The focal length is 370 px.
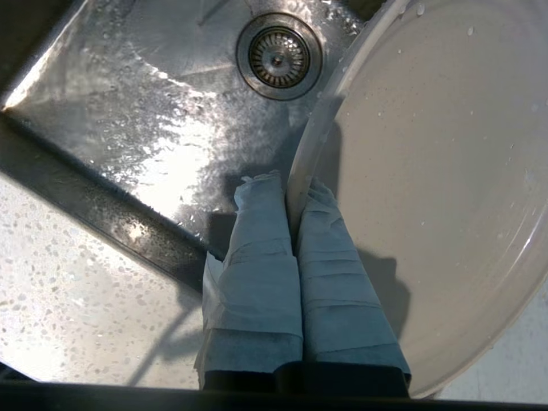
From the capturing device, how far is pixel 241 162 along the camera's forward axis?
479mm

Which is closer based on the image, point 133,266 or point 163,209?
point 133,266

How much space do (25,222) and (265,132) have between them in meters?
0.32

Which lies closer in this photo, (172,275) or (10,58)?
(172,275)

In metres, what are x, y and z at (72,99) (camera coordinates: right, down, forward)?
(-0.245, -0.130, 0.430)

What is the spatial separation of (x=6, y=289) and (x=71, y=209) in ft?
0.21

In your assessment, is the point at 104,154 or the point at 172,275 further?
the point at 104,154

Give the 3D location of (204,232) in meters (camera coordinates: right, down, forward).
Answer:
(-0.089, 0.034, 0.460)

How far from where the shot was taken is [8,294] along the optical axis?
22.2cm

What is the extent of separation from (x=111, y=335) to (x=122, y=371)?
26mm

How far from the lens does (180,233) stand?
451 millimetres

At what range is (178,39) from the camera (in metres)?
0.46

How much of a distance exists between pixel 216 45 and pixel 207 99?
0.07 m

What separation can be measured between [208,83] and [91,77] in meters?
0.14

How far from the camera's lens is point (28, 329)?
0.23 m

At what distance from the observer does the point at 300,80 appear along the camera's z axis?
50.0cm

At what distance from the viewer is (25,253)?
225 mm

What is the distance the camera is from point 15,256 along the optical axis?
0.22 metres

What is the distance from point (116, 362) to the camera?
0.24 meters

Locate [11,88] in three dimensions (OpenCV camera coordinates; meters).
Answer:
(-0.305, -0.137, 0.406)

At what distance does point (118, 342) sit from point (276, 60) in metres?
0.40
